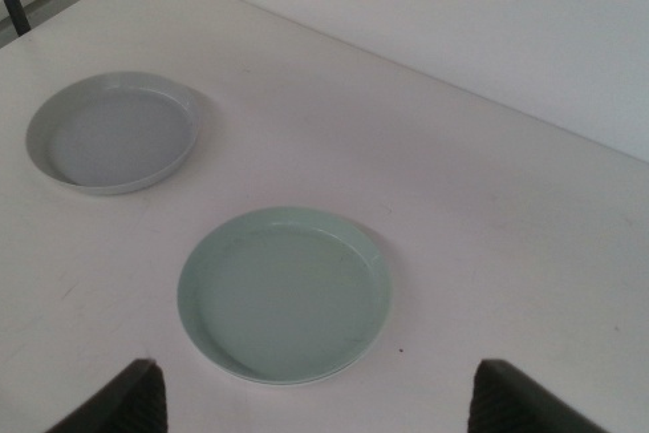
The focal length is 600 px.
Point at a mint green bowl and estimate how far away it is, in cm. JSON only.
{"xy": [286, 284], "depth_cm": 53.3}
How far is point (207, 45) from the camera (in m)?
0.761
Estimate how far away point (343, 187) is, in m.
0.606
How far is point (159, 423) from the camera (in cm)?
11.1
